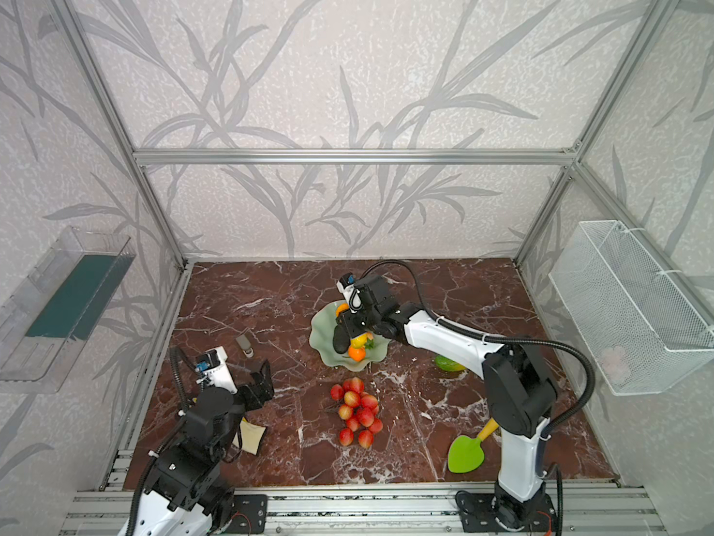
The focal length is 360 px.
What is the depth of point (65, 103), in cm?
74.9
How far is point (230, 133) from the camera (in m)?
0.933
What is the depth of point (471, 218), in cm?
116.4
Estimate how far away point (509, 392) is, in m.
0.502
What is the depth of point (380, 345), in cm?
98.2
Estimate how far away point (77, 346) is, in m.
0.631
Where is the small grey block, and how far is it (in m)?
(245, 344), 0.986 m
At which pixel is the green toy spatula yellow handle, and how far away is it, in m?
(466, 454), 0.834 m
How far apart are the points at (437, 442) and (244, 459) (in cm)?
45.8
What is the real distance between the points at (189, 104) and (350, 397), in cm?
81.2
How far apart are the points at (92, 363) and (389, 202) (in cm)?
90.8
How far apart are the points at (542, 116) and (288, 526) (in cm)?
113.8
